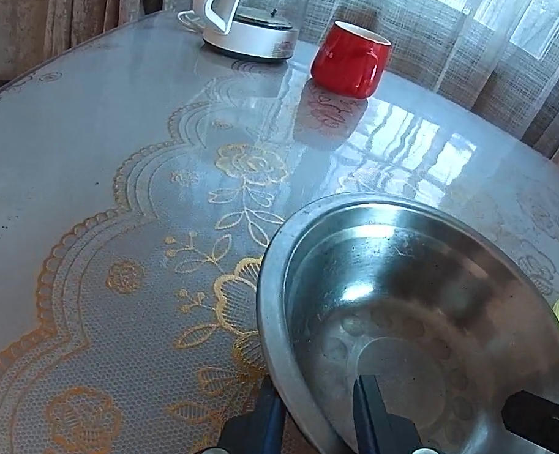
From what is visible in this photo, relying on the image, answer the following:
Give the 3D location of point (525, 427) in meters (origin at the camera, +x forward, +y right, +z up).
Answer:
(0.111, 0.098, -0.077)

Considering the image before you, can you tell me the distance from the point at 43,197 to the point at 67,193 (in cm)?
1.7

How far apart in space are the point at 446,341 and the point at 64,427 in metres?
0.20

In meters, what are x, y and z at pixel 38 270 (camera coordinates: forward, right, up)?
(0.168, -0.127, -0.017)

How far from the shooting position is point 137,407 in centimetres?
13.3

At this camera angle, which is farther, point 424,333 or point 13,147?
point 13,147

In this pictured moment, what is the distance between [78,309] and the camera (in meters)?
0.16

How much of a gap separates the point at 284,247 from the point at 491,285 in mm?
122

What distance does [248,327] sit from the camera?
7.02 inches

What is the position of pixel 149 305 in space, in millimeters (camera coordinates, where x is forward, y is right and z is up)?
(172, -63, -36)

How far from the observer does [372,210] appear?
18.5 centimetres

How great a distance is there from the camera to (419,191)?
33.5 centimetres

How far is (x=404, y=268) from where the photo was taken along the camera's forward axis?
0.20 m

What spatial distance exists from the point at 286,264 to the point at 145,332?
0.247 ft

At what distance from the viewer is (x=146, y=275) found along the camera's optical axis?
185 millimetres

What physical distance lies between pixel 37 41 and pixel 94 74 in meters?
0.99

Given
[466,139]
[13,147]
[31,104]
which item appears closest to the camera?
[13,147]

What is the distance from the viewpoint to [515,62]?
2.648 feet

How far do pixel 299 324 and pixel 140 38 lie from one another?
48.7 centimetres

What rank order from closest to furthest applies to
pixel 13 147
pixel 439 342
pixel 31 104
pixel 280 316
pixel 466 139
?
pixel 280 316
pixel 439 342
pixel 13 147
pixel 31 104
pixel 466 139

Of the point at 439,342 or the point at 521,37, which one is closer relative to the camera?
the point at 439,342

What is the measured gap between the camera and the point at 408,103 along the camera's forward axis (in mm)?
543

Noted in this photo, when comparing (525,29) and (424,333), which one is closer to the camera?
(424,333)
